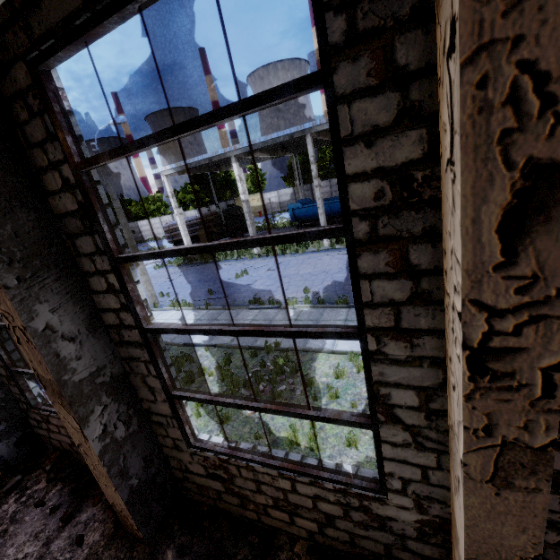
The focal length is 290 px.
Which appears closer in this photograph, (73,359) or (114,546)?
(73,359)

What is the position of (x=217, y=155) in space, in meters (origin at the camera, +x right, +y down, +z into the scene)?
(-4.74, -9.41, 21.54)

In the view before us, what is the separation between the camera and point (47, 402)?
6.43 m

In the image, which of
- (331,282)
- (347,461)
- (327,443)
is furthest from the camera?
(331,282)

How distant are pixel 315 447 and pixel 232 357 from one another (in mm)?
4713

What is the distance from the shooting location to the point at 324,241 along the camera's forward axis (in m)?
21.3

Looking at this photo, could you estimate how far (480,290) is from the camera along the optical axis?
4.29 feet

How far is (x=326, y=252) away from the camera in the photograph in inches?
769

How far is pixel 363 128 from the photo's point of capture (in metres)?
1.93

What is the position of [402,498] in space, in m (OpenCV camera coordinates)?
(1.32, 2.35, 3.11)

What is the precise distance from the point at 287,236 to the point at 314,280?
42.0 feet

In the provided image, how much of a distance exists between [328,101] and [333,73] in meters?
0.16

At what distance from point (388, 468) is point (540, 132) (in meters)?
3.20

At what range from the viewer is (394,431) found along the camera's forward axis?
2.81 metres

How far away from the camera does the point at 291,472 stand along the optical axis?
3719mm

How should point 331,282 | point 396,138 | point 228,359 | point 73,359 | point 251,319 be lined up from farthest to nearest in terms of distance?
point 331,282, point 251,319, point 228,359, point 73,359, point 396,138

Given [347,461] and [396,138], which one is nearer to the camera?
[396,138]

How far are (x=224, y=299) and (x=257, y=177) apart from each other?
54176 mm

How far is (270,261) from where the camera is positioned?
820 inches

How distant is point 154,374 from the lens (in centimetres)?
400

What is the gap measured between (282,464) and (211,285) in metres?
15.3

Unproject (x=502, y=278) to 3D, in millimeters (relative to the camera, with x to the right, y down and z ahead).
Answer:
(973, -9, 1258)

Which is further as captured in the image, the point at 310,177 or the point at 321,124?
the point at 310,177
